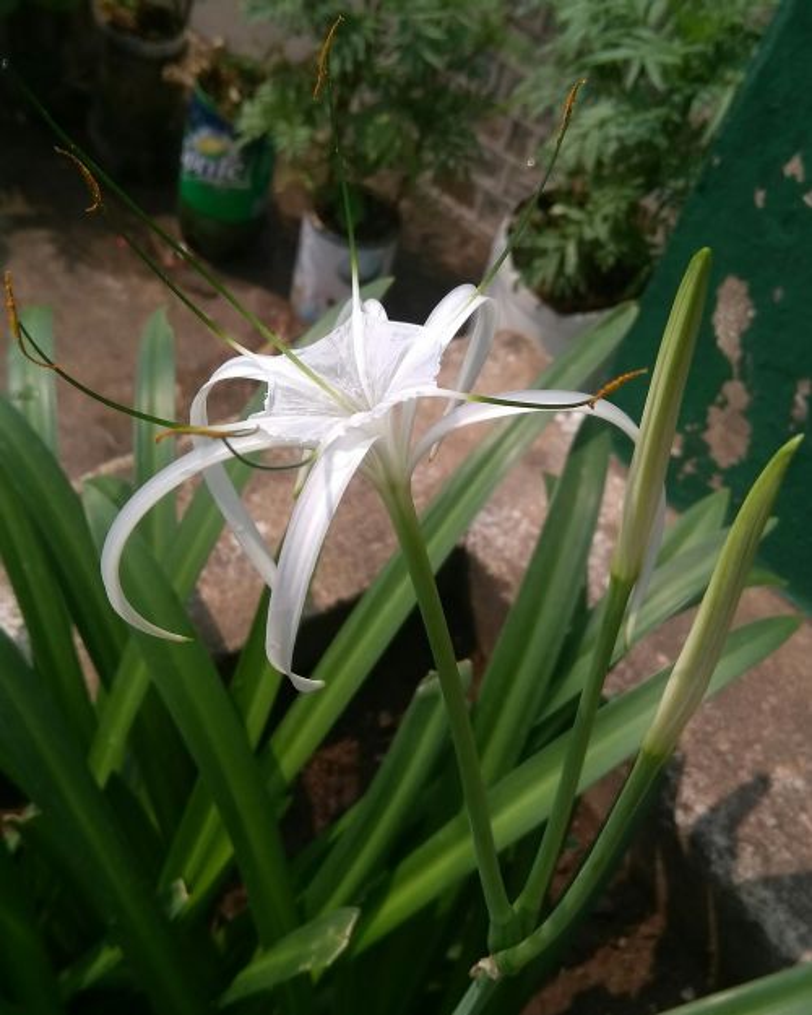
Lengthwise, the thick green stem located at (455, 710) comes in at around fourteen centimetres.
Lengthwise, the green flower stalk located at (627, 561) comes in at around twenty centimetres.
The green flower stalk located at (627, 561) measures one centimetre across.
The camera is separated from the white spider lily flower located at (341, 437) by forty-seven centimetres.
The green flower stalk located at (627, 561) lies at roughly forty-nine centimetres from the camera.
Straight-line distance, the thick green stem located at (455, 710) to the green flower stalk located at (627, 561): seven centimetres.
